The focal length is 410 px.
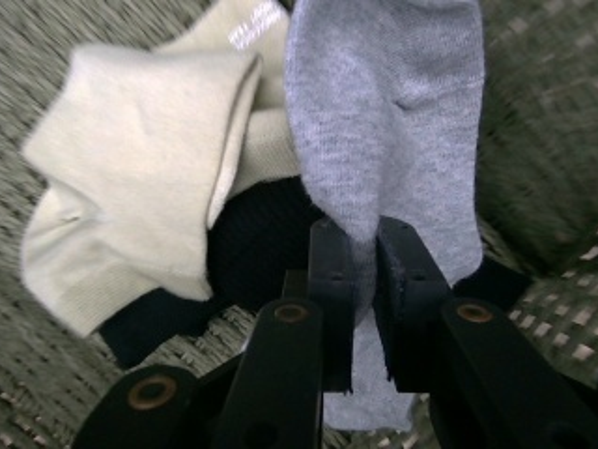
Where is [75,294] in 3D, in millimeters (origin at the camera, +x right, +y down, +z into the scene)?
(-83, 26, 155)

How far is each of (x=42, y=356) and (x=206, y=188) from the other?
0.418ft

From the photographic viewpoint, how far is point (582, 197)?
171 millimetres

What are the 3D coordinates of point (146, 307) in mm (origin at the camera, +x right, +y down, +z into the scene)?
(-60, 33, 163)

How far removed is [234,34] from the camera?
0.519 feet

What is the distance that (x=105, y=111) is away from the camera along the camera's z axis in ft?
0.49

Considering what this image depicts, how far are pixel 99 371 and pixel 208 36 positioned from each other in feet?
0.52

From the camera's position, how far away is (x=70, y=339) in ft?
0.63

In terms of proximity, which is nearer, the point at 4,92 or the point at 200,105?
the point at 200,105

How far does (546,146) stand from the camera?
16.8 cm

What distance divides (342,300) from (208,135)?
8.0 centimetres

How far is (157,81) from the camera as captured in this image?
140 mm

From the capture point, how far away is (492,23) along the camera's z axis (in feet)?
0.45

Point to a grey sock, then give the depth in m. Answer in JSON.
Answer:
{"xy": [385, 122], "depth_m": 0.106}

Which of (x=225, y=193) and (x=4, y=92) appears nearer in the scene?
(x=225, y=193)

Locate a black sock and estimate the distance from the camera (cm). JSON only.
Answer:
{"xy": [255, 246], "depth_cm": 14.8}

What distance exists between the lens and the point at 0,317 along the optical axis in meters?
0.19

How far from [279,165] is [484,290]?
9.0 centimetres

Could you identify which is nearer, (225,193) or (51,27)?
(225,193)

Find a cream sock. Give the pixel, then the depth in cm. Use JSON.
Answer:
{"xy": [141, 178], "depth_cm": 14.6}
